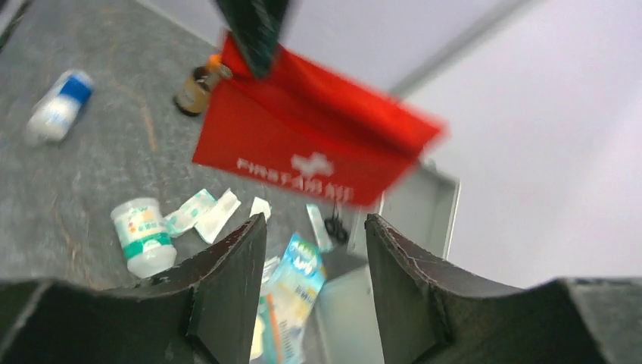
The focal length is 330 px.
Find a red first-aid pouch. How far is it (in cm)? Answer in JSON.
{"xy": [303, 132], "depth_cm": 26.5}
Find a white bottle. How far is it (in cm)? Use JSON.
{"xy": [139, 221], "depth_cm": 32.1}
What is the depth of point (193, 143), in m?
0.48
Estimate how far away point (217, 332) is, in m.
0.08
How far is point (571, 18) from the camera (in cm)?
65.1
